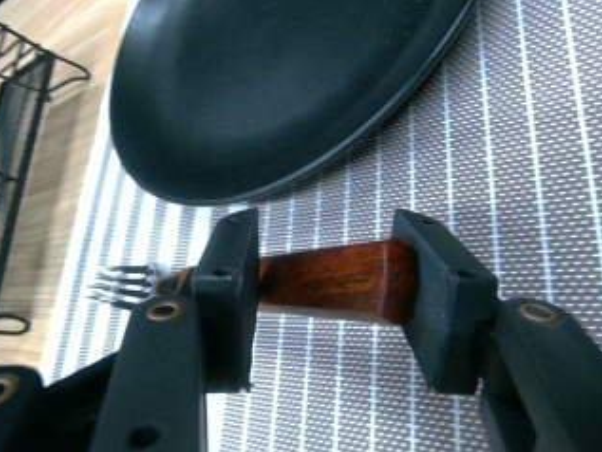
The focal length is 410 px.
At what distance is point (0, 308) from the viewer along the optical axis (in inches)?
11.59

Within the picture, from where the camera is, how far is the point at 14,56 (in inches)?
17.98

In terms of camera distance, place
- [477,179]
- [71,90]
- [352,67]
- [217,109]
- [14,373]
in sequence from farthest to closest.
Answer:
[71,90] → [217,109] → [352,67] → [477,179] → [14,373]

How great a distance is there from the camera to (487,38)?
0.490 ft

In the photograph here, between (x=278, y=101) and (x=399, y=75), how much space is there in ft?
0.212

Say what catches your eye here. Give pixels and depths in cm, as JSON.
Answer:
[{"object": "wooden handle", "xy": [329, 278], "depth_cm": 9.4}]

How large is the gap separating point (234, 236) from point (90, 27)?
0.364 meters

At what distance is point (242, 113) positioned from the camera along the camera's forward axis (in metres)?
0.197

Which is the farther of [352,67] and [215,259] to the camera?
[352,67]

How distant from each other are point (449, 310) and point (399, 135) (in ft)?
0.316

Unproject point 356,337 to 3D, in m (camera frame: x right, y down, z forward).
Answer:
(0.019, 0.038, 0.143)

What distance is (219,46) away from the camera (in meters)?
0.222

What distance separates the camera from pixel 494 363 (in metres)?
0.071

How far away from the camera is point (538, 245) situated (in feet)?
0.400

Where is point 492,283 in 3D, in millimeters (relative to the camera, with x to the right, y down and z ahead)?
(33, 10, 73)

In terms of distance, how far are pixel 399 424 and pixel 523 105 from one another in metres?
0.109

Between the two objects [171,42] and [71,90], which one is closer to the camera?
[171,42]

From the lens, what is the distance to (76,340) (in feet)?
0.758
